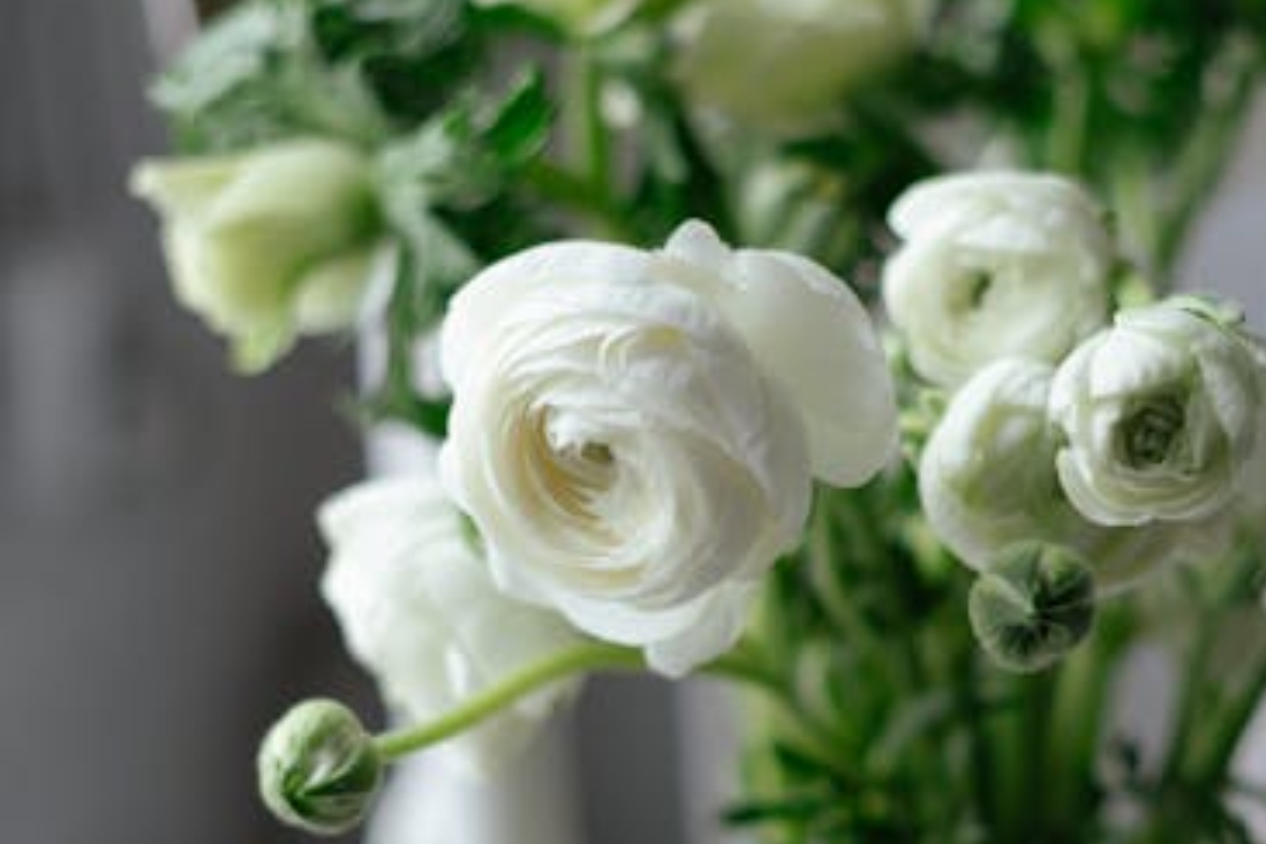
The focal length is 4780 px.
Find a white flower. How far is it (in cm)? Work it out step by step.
Position in the image: (655, 427)
Edges: (461, 503), (876, 340)
Size in pixels = sqrt((876 - 461)^2 + (503 - 340)^2) = 446 px
True size: about 6.9 cm
Depth = focal length * true size / size in pixels = 4780 * 6.9 / 446 = 74.0 cm
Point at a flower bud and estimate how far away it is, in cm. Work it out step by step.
Position in the image: (268, 240)
Edges: (133, 188), (378, 264)
Size in pixels = sqrt((378 - 133)^2 + (264 - 188)^2) = 257 px
True size: about 4.6 cm
Depth = focal length * true size / size in pixels = 4780 * 4.6 / 257 = 85.6 cm
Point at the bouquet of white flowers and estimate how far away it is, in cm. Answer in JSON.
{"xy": [918, 613], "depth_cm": 86.8}
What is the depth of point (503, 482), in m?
0.744
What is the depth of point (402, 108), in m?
0.858
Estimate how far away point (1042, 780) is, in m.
0.886
